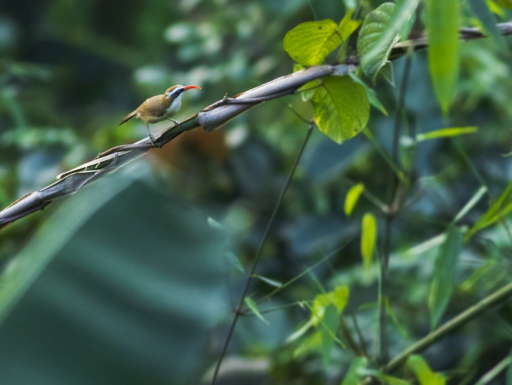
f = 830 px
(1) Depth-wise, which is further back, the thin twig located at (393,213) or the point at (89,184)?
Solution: The thin twig located at (393,213), I'd say.
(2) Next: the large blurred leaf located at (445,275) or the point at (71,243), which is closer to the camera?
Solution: I'd say the point at (71,243).
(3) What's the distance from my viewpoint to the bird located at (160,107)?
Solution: Approximately 5.4 feet.
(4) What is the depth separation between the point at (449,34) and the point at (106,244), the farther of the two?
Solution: 1.0 feet behind.
